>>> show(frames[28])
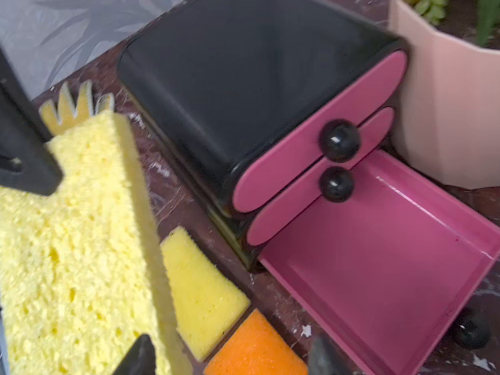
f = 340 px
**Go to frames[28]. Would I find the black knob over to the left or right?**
right

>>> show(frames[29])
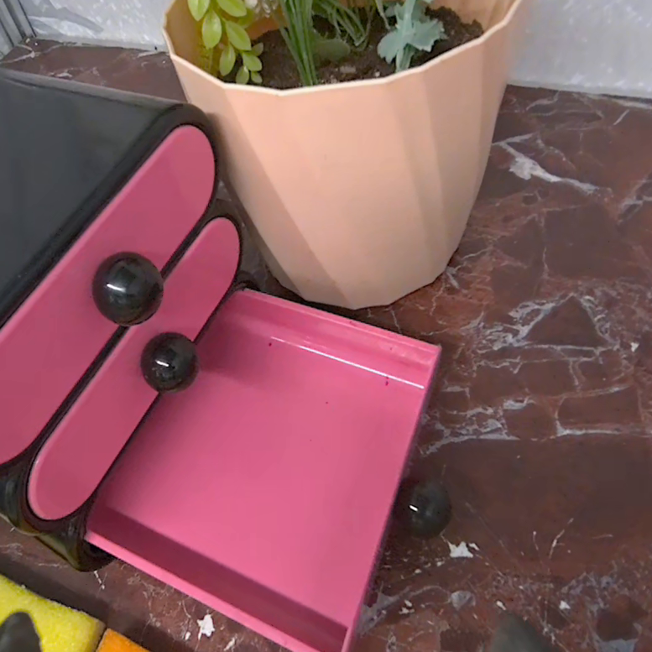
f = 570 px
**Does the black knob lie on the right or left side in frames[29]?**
left

